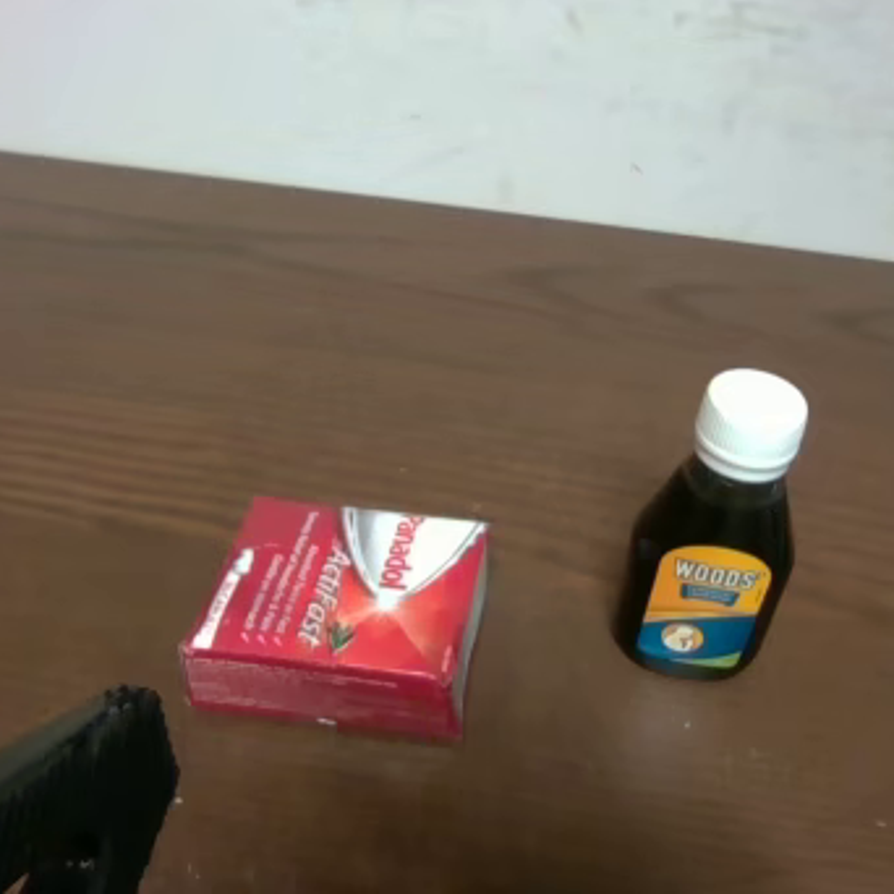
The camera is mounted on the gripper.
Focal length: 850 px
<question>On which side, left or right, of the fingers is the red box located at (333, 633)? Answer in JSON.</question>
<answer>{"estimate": "left"}</answer>
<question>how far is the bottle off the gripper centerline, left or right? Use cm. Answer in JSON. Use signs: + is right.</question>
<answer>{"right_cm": 5.0}</answer>
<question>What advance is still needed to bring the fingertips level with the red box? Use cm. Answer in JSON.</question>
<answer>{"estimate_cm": 13.5}</answer>
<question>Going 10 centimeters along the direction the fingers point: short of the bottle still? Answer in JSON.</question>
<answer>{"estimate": true}</answer>
